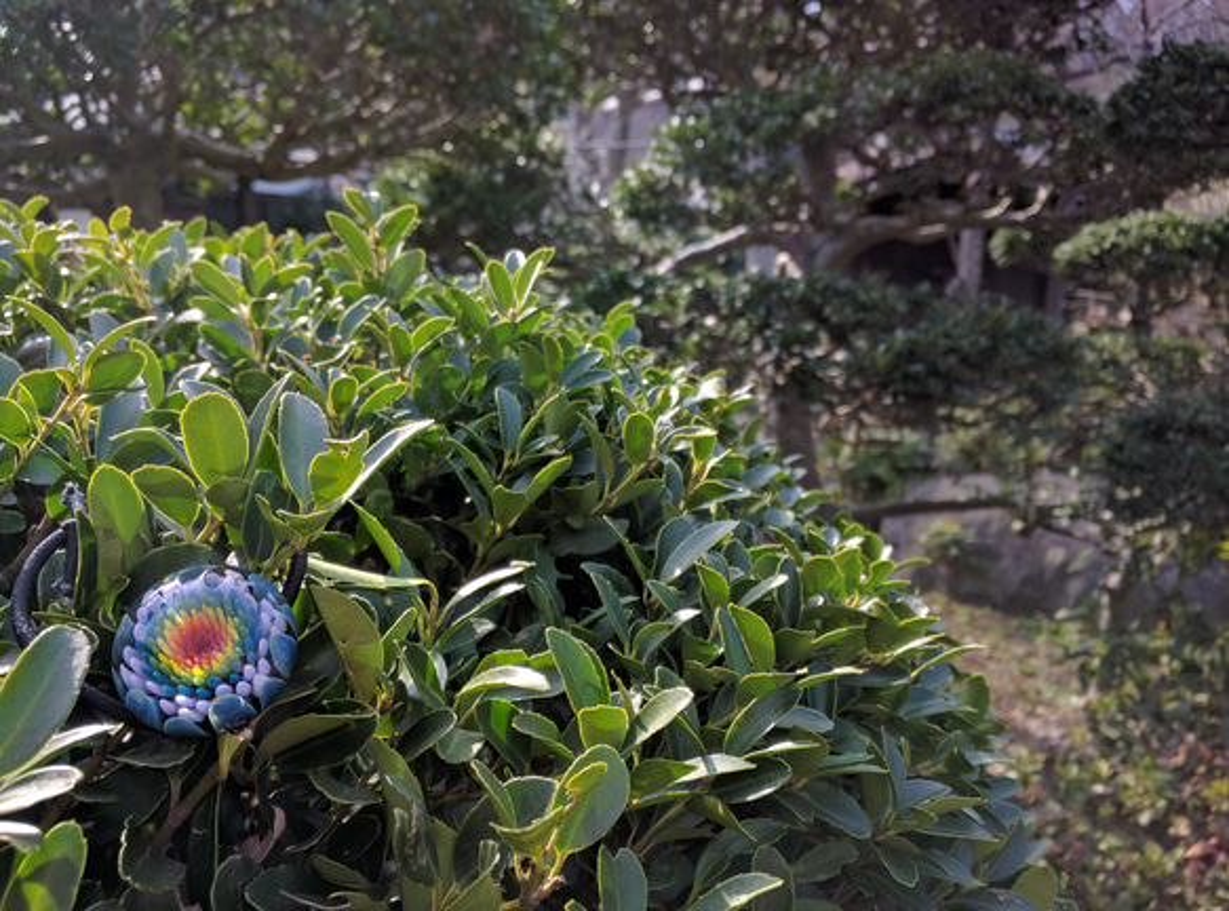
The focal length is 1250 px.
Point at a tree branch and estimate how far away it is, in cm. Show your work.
Pixel: (922, 507)
Edges: (825, 511), (1015, 500)
Span in the image = √((1015 - 825)² + (511 - 500)²) = 190 px
True span ≈ 55.0 cm
Distance = focal length · true span / span in the image = 1250 · 55.0 / 190 = 361.8 cm
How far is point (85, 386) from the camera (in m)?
1.07
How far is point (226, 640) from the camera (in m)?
0.95
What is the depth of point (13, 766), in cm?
89.0
